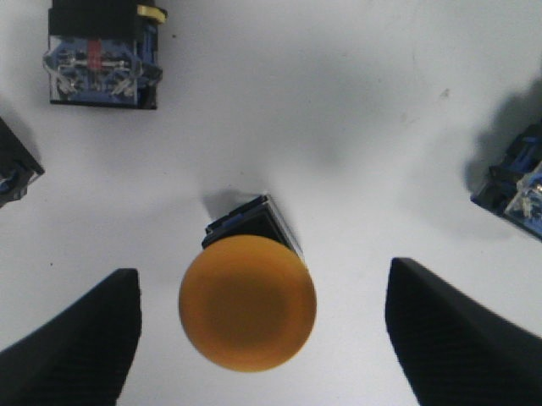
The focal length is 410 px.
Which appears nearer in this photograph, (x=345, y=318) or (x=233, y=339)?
(x=233, y=339)

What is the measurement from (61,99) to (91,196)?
0.05 metres

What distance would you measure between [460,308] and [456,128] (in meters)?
0.13

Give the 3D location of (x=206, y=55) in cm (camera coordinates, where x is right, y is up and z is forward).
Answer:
(-2.9, 5.8, 18.8)

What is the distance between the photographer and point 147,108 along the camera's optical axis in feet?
0.58

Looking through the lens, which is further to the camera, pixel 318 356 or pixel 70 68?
pixel 318 356

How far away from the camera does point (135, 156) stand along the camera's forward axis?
0.19 metres

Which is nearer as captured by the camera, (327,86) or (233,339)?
(233,339)

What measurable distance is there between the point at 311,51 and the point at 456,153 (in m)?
0.08

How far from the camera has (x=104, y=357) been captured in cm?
8.6

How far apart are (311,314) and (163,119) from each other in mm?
117

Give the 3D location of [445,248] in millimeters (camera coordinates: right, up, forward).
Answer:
(81, -30, 194)

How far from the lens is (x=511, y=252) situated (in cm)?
19.3

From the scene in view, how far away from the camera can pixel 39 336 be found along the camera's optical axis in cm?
7.6

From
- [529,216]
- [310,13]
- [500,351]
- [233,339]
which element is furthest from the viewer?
[310,13]

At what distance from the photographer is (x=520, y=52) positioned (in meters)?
0.18

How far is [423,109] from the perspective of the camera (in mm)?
187

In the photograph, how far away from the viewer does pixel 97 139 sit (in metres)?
0.19

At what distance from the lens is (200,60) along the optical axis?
188 millimetres

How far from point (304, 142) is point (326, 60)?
38 millimetres

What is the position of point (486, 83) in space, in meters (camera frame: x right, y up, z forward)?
(0.095, 0.045, 0.184)

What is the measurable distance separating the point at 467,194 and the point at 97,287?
0.16 meters

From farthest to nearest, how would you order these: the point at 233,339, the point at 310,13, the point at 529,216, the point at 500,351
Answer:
the point at 310,13, the point at 529,216, the point at 233,339, the point at 500,351
